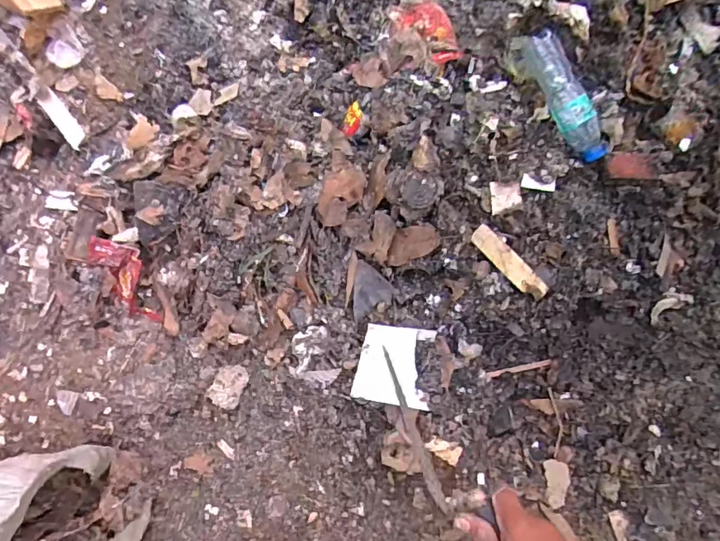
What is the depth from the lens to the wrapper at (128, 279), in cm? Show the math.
Edge pixels: (91, 236), (162, 320)
Real size across the line of sight ≈ 19.3 cm
Size in the image = √((162 - 91)² + (320 - 236)²) = 110 px
Focal length ≈ 520 px
Depth = focal length × real size / size in the image = 520 × 19.3 / 110 = 91.2 cm
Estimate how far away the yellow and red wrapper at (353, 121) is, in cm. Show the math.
Edge pixels: (358, 102), (346, 136)
Real size across the line of sight ≈ 6.4 cm
Size in the image = √((358 - 346)² + (136 - 102)²) = 36 px
Depth = focal length × real size / size in the image = 520 × 6.4 / 36 = 92.4 cm
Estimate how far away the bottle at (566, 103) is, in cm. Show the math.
Edge pixels: (534, 35), (597, 160)
Real size across the line of sight ≈ 24.6 cm
Size in the image = √((597 - 534)² + (160 - 35)²) = 140 px
Depth = focal length × real size / size in the image = 520 × 24.6 / 140 = 91.4 cm
